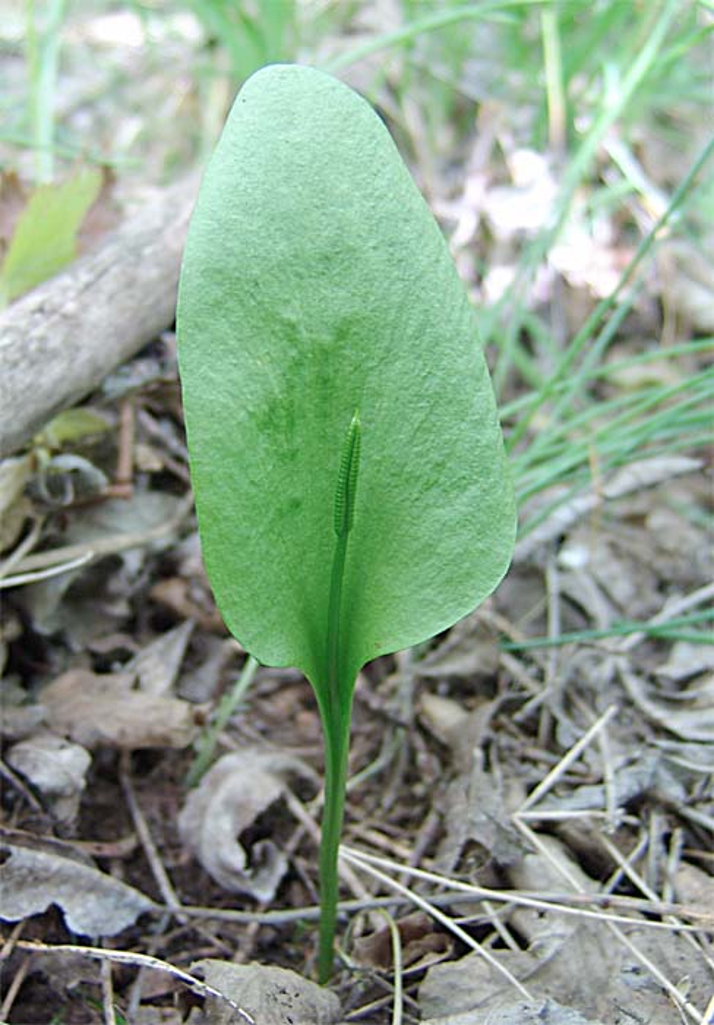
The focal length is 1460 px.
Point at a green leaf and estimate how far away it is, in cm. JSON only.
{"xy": [331, 409], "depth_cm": 17.0}
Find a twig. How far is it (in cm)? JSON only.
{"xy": [433, 914], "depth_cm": 19.8}
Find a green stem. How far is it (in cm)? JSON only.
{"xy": [335, 706], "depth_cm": 18.4}
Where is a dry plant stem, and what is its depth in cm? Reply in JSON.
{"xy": [543, 898], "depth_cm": 19.7}
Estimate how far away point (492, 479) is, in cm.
17.0
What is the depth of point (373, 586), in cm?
17.7
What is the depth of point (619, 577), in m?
0.270
